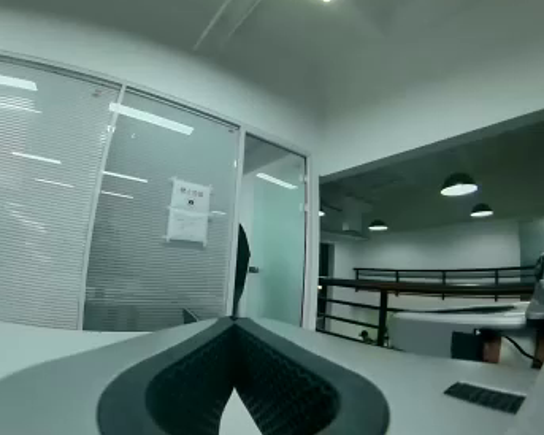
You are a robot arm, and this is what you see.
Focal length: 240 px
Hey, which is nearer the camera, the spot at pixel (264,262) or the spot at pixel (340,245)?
spot at pixel (264,262)

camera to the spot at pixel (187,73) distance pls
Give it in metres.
1.9

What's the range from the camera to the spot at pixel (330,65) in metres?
2.9

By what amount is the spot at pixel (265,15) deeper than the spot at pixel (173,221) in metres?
0.4

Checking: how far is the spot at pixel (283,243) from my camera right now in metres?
2.7

